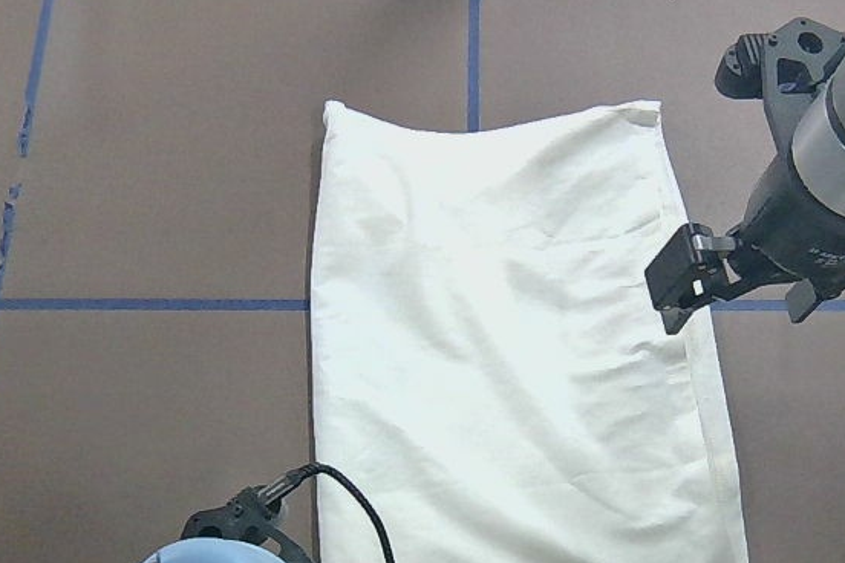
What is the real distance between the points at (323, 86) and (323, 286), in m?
0.22
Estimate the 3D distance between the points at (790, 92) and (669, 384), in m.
0.32
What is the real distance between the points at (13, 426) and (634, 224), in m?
0.54
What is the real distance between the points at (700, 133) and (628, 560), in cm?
41.0
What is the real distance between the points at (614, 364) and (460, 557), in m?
0.20
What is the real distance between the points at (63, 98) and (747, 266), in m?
0.67
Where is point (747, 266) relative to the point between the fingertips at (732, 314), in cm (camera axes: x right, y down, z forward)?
-1.0, -1.8, -8.9
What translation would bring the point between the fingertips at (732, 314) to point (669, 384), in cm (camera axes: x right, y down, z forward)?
-2.0, 4.1, 14.2
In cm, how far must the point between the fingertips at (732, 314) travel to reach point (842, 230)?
16.1
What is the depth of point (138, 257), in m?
0.91
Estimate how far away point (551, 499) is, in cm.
83.0
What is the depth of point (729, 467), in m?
0.84
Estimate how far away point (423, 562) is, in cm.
79.9
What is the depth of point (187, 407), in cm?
86.2
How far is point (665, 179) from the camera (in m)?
0.94
